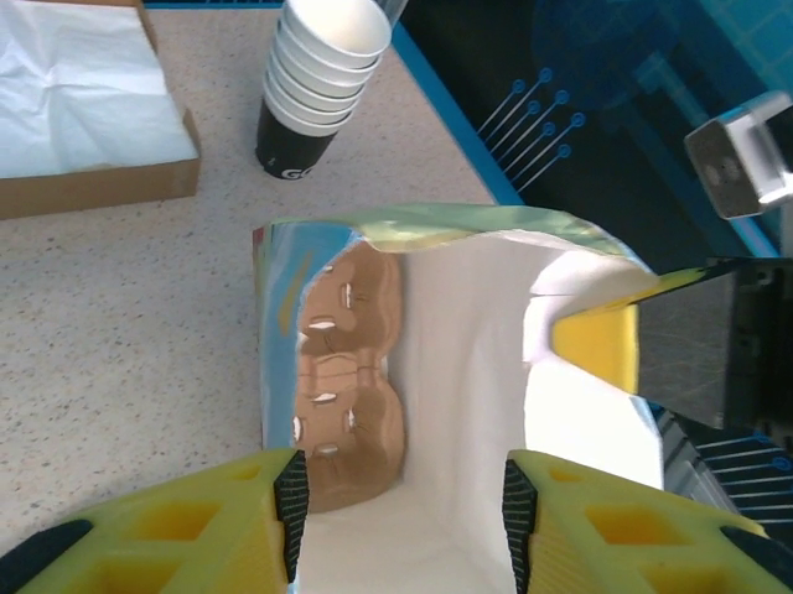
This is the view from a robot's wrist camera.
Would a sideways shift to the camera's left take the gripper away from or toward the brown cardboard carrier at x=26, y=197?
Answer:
Toward.
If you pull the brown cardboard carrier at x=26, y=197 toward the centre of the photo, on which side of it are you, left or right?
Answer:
Right.
